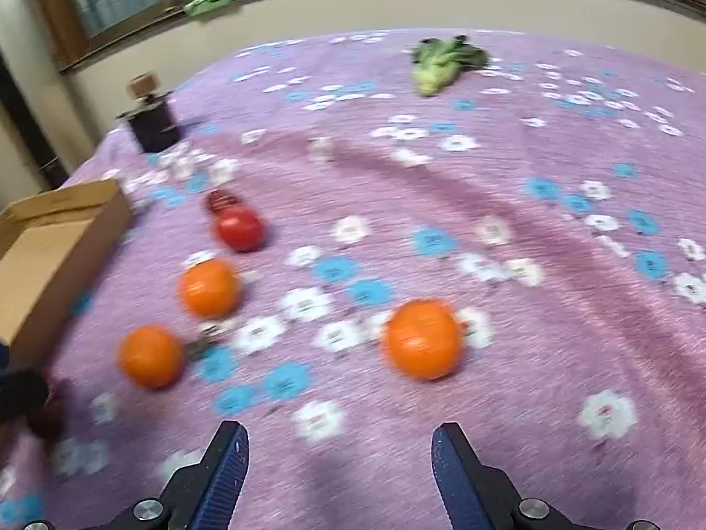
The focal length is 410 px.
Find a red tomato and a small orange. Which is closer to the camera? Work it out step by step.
Red tomato: pixel (240, 228), depth ~ 23.4 cm
Small orange: pixel (424, 336), depth ~ 15.7 cm
Compare the depths: 15.7 < 23.4
Closer: small orange
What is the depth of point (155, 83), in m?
0.364
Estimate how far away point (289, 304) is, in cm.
21.4
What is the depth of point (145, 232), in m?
0.298
